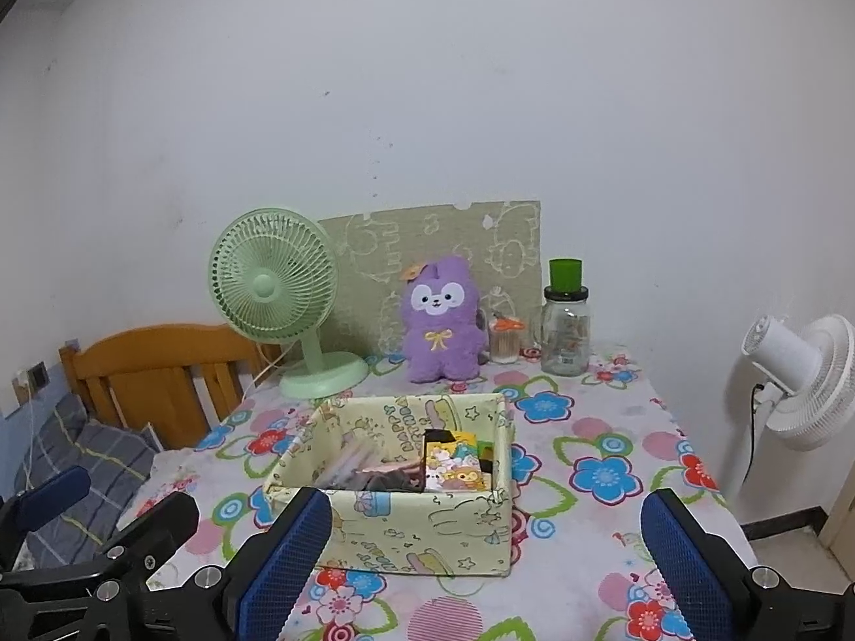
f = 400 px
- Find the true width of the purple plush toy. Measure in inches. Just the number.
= 5.0
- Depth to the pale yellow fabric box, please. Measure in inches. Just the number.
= 11.1
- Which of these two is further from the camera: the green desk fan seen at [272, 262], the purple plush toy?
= purple plush toy
